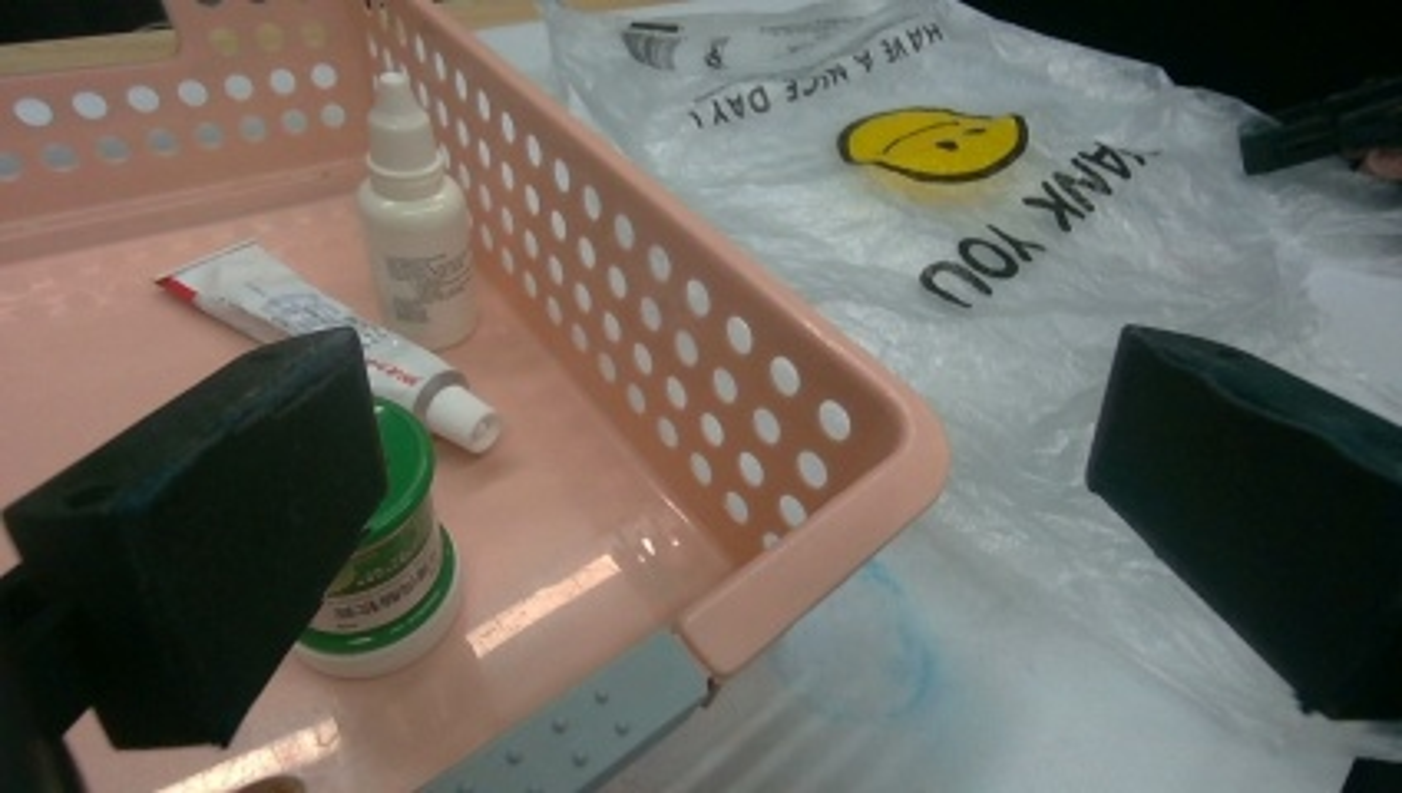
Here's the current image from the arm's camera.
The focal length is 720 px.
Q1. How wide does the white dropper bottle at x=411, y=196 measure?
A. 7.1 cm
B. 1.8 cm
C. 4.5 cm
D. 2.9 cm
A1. D

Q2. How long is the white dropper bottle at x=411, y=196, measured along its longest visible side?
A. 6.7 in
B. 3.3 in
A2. B

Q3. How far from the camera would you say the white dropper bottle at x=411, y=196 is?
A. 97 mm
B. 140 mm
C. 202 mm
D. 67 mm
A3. C

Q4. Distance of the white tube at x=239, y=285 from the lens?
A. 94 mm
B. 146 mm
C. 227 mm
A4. C

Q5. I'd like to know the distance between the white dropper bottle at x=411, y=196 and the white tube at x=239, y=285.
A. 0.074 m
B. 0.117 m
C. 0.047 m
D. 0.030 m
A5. A

